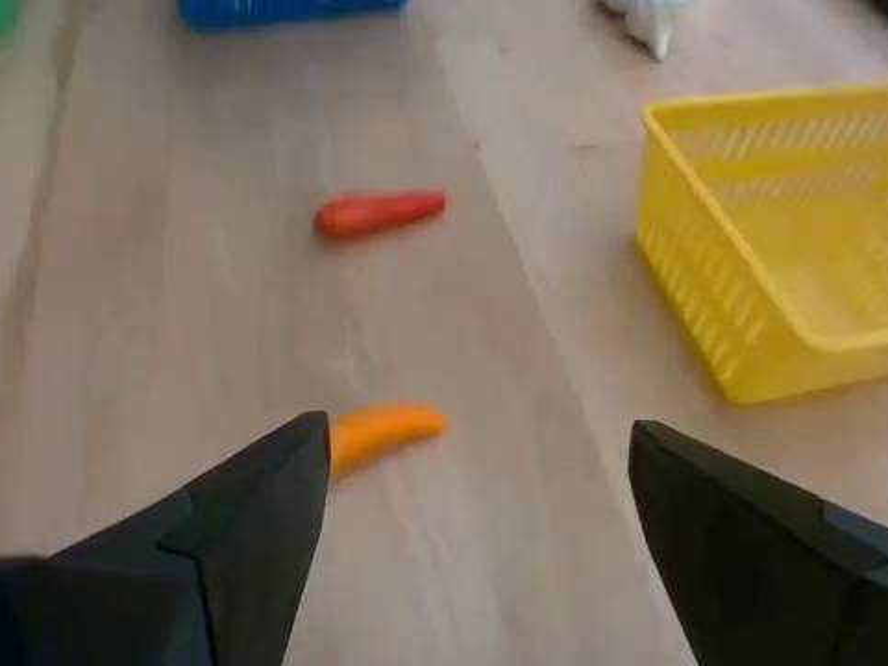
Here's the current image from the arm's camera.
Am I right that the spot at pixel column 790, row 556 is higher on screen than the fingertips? no
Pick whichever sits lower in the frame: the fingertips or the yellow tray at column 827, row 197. the fingertips
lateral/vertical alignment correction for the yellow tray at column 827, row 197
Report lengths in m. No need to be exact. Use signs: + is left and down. (-0.17, -0.02)
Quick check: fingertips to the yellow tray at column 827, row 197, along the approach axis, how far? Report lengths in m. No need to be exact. 0.18
